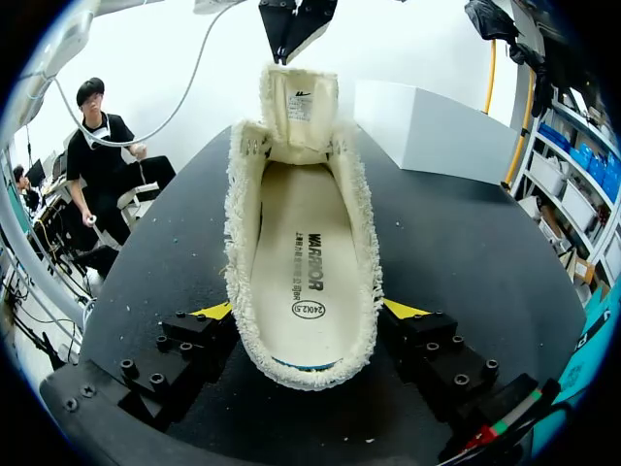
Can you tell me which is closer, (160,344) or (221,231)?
(160,344)

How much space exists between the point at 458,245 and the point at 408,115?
0.684ft

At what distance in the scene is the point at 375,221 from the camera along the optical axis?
8.02 inches

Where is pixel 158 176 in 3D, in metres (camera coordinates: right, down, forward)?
(-0.998, -0.355, 1.030)

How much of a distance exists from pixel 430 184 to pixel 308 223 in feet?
0.783

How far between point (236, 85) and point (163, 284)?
136.5 cm

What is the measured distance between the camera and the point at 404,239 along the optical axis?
185 millimetres

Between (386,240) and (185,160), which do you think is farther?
(185,160)

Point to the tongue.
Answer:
(299, 108)

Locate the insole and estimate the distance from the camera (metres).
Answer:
[302,263], 0.119 metres

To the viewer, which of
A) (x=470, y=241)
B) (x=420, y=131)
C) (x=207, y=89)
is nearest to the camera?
(x=470, y=241)

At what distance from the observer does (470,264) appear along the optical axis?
0.519 ft

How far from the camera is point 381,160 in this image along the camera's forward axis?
0.329m

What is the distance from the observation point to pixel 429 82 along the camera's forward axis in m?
0.842

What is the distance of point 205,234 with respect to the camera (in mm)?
184

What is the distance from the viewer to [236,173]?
9.8 centimetres

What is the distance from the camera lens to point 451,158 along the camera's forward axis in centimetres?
28.9

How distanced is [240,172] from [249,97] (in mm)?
1339

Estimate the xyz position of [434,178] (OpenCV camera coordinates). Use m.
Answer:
(0.206, -0.088, 0.292)
